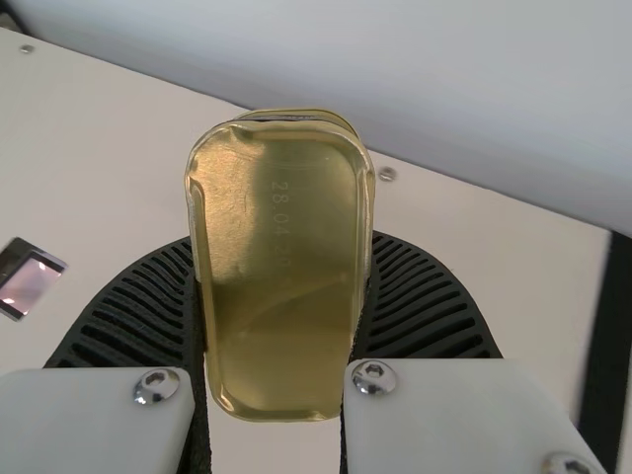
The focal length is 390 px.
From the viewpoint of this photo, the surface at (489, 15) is 25 cm away.
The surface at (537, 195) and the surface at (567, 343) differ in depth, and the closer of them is the surface at (567, 343).
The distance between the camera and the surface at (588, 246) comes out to 27 cm.
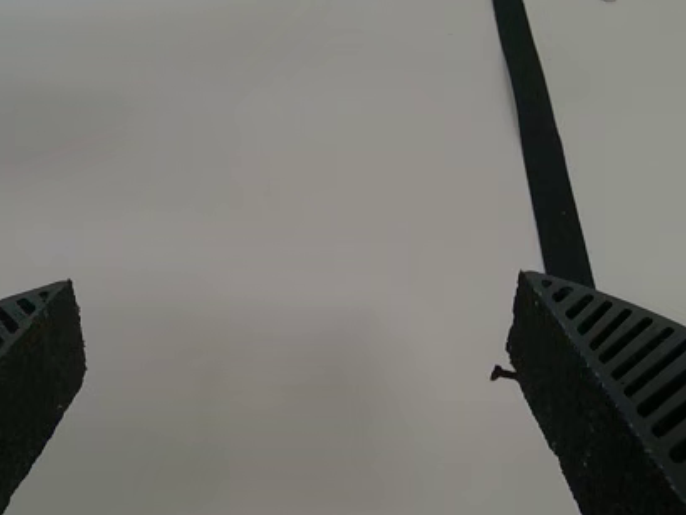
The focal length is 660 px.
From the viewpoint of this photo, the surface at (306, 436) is 28 cm away.
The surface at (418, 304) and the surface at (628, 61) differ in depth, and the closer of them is the surface at (418, 304).
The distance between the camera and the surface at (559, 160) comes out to 40 cm.
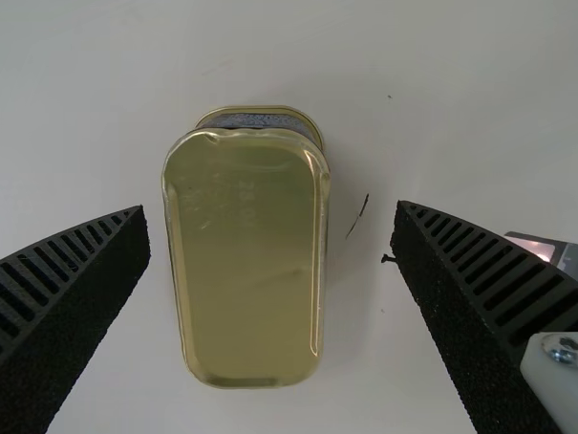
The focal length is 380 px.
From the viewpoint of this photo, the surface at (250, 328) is 13 cm away.
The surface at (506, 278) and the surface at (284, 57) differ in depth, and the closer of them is the surface at (506, 278).
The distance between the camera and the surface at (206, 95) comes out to 15 cm.
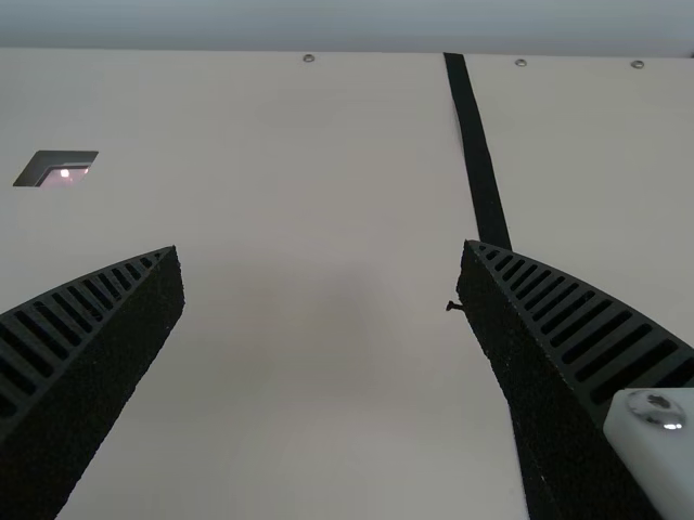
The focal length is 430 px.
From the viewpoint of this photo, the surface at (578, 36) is 54 cm away.
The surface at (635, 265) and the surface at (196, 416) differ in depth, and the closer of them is the surface at (196, 416).
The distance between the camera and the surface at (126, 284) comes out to 10 cm.
